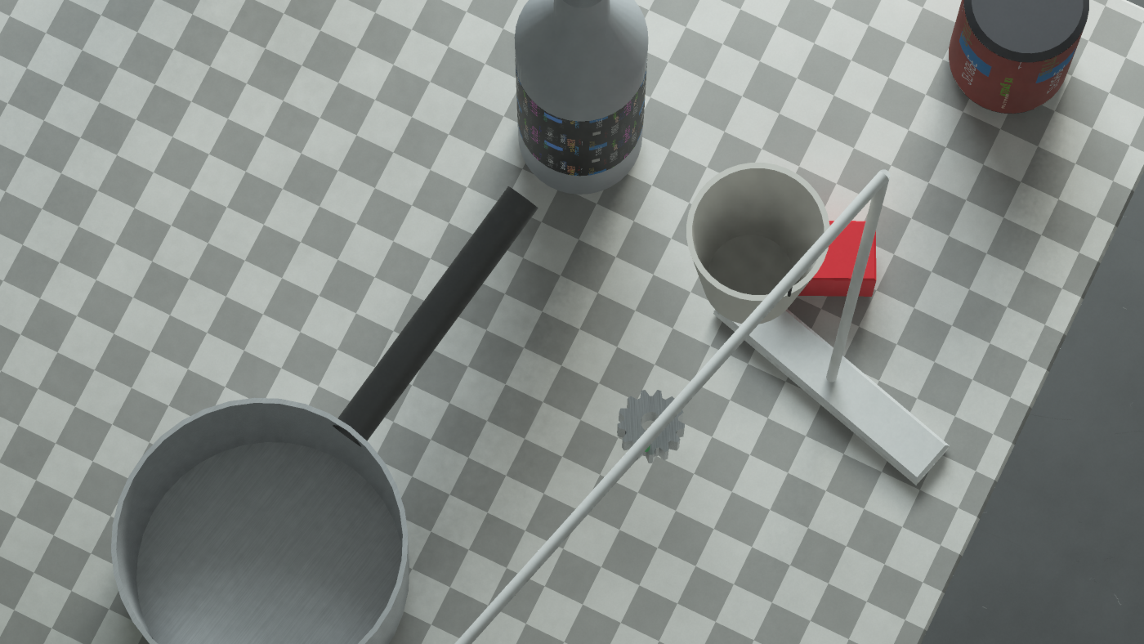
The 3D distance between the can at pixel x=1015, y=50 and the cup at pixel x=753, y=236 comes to 0.31 m.
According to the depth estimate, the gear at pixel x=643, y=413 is 2.08 m from the camera.
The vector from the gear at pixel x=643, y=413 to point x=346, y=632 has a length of 0.45 m.
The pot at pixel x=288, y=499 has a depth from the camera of 2.49 m.
